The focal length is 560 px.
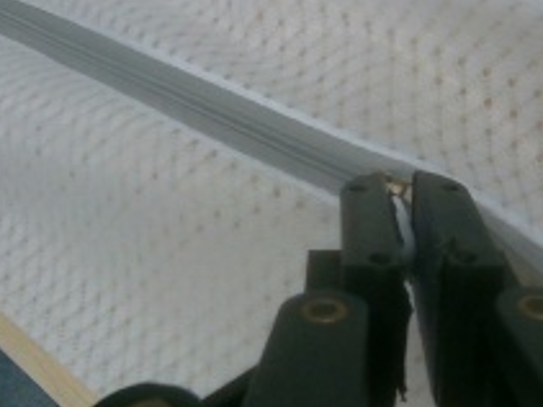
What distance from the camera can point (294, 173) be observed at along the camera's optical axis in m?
0.168

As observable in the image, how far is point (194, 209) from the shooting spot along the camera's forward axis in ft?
0.588

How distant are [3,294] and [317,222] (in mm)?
116

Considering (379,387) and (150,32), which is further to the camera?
(150,32)

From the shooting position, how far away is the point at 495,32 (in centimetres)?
14.2

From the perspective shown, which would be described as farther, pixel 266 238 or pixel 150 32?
pixel 150 32

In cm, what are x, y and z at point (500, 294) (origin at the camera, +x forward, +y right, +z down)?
(7.0, 3.0, 1.2)

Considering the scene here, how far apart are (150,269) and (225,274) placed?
0.088 ft

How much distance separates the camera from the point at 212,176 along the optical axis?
17.8 cm

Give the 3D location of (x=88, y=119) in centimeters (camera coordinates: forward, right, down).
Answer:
(20.0, -6.1, -2.9)

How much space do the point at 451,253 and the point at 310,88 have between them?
0.347 feet

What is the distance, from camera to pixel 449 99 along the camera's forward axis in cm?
15.0

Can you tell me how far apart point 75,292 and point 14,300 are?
25 millimetres

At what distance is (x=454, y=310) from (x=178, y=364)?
0.117 metres

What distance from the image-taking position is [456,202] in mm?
91

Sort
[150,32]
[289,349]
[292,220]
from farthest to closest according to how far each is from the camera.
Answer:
[150,32], [292,220], [289,349]

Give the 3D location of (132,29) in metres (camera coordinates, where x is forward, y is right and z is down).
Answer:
(0.203, -0.048, -0.062)

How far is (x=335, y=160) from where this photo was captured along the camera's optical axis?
0.163m

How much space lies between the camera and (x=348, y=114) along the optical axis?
0.165 m

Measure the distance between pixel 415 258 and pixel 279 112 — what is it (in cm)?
9.3

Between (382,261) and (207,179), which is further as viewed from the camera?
(207,179)

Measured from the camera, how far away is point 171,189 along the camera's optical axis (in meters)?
0.183

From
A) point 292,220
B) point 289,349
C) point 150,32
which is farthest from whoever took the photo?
point 150,32
